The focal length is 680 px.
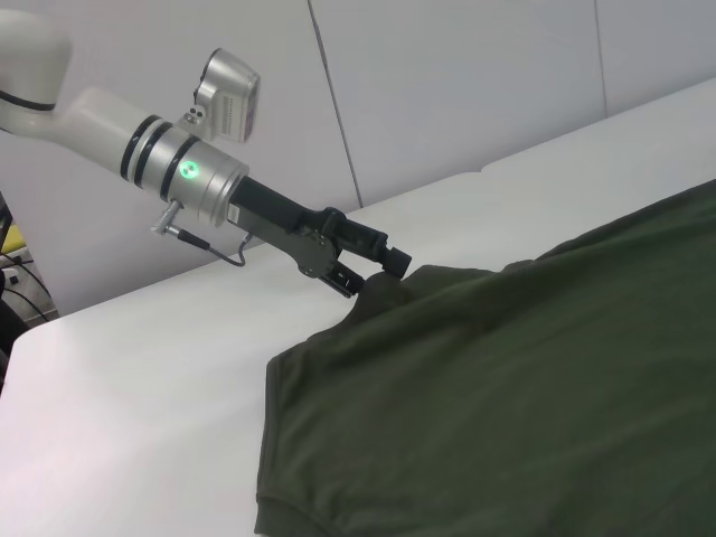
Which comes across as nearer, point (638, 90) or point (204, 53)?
point (204, 53)

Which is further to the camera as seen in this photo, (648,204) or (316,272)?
(648,204)

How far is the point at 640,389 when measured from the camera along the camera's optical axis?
41.3cm

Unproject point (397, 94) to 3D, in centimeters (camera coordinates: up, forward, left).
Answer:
(22.6, 87.0, -4.3)

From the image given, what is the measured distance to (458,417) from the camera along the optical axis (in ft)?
1.418

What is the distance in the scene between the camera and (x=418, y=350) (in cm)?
51.0

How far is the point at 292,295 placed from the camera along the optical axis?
68.7 centimetres

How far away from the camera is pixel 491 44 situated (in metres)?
0.891

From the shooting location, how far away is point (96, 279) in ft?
2.735

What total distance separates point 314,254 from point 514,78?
509mm

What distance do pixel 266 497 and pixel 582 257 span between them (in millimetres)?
331

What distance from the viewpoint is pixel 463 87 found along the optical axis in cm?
89.9

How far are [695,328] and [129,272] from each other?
64.2 cm

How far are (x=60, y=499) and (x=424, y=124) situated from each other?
625mm

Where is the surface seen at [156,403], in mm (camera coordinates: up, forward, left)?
(-108, 557, 170)

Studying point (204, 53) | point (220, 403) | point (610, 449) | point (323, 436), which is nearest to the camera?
point (610, 449)

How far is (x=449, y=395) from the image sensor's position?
456 mm

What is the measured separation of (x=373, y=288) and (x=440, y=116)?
39.2cm

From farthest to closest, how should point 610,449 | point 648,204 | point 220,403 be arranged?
point 648,204 > point 220,403 > point 610,449

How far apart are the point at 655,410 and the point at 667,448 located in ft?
0.109

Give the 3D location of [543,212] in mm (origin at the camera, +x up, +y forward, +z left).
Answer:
(62, 722, -190)

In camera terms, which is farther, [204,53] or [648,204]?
[204,53]

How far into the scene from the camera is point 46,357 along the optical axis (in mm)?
699
